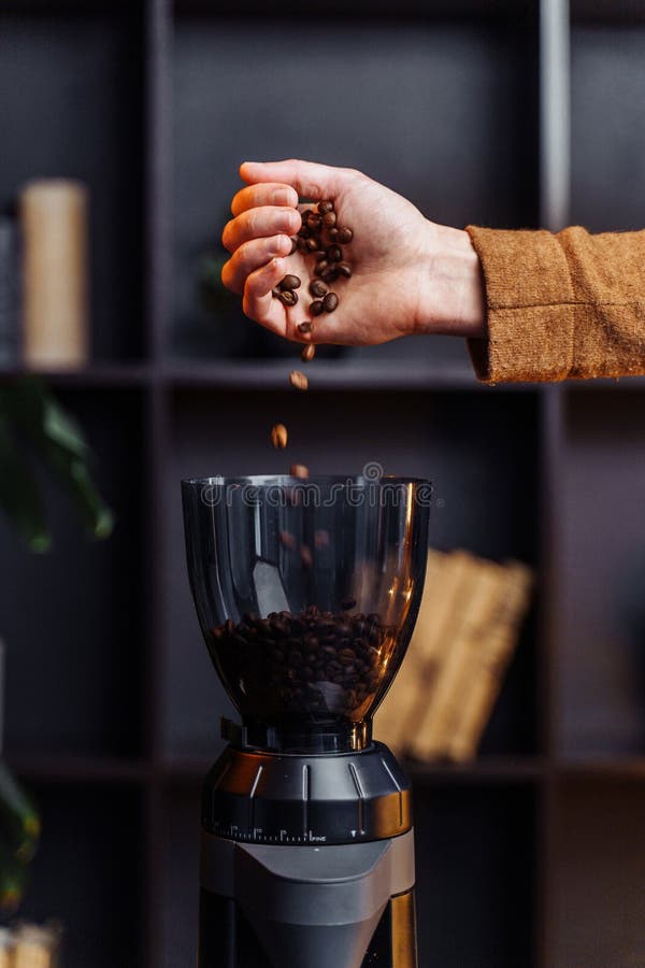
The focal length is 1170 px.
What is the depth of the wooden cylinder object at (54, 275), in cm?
195.4
